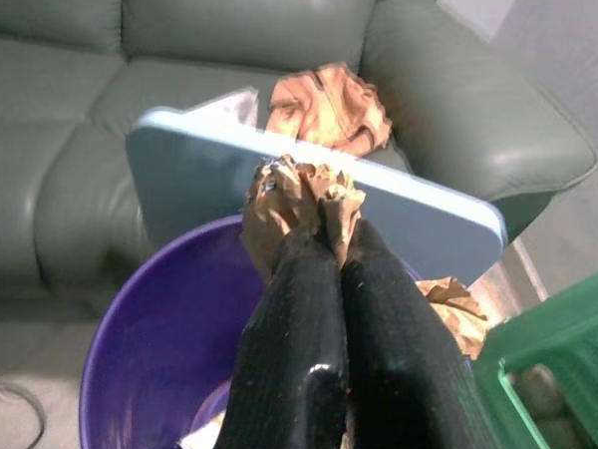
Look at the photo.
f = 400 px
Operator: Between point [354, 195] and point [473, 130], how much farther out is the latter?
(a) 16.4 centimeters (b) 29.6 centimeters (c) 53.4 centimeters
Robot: c
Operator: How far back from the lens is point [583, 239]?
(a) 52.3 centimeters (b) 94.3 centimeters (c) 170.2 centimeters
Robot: b
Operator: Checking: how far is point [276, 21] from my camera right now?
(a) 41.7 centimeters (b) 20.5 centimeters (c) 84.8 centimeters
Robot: c
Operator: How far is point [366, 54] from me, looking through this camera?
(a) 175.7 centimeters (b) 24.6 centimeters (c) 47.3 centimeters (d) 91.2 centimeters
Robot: d
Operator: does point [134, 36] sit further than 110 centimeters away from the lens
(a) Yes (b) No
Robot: b
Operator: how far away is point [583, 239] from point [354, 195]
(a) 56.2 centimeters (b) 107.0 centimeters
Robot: b
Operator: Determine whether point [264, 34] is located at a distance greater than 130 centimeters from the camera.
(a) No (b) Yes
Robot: a
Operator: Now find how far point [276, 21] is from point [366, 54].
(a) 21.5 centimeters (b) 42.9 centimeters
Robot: a
